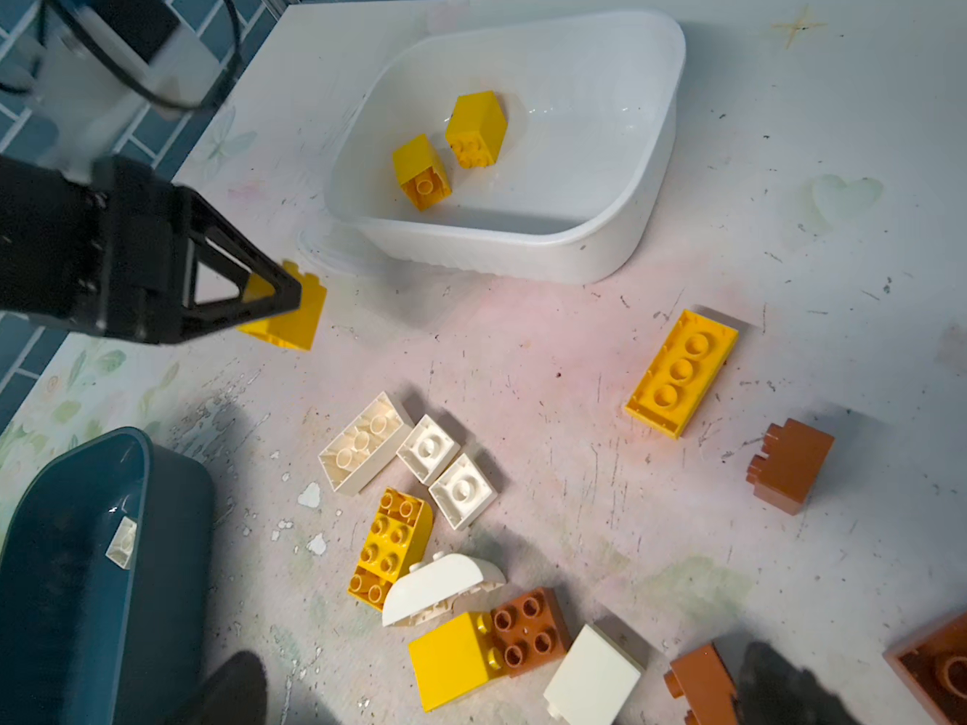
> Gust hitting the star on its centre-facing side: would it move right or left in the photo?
right
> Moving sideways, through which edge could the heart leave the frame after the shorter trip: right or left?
right
